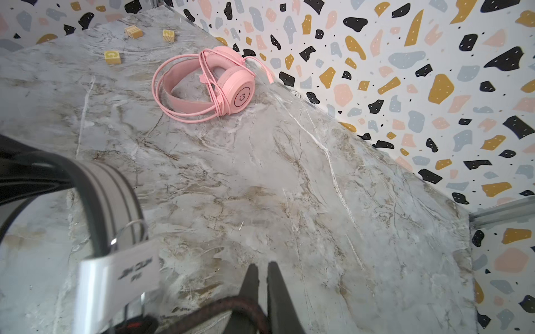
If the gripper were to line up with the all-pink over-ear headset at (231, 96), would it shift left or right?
Left, as far as I can tell.
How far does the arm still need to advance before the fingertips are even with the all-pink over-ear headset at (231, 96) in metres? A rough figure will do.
Close to 0.37 m.
